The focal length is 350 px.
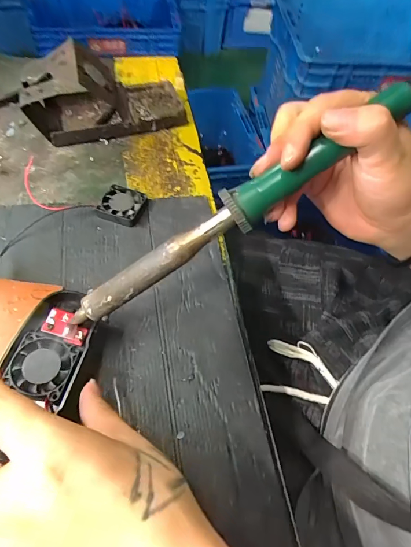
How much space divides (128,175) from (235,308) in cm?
19.7

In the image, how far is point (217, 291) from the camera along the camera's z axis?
321mm

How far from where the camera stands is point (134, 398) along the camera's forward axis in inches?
10.56

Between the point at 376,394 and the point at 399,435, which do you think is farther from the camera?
the point at 376,394

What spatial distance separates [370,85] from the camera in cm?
87.1

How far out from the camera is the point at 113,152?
0.409 m

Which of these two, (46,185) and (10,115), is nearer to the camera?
(46,185)

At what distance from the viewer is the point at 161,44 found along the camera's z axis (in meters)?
1.389

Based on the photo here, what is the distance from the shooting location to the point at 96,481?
0.150m

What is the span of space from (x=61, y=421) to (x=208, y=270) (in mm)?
193

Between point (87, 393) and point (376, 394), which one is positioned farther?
point (376, 394)

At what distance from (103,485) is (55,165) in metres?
0.342

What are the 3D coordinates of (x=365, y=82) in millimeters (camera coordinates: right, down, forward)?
(389, -463, 855)

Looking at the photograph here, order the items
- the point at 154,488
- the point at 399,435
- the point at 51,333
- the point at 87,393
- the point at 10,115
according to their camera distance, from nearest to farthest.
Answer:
the point at 154,488
the point at 87,393
the point at 51,333
the point at 399,435
the point at 10,115

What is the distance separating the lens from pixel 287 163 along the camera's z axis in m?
0.203

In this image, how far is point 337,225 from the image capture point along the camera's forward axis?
0.274 meters

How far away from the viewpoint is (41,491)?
0.476ft

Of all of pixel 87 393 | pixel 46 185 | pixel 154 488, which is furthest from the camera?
pixel 46 185

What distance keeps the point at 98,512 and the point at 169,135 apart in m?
0.390

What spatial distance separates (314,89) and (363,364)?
2.465ft

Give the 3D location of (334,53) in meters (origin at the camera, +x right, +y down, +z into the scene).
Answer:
(0.382, -0.654, 1.045)

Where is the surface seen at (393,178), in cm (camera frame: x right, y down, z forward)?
(11.3, -5.7, 21.1)

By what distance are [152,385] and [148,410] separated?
0.059 feet
